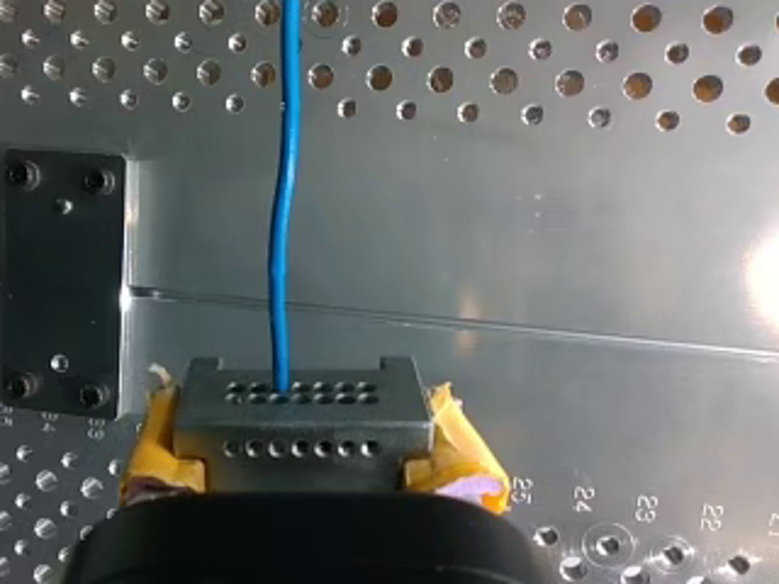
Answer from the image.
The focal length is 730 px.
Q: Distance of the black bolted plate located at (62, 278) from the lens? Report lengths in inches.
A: around 10.9in
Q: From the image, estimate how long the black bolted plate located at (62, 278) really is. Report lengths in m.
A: around 0.098m
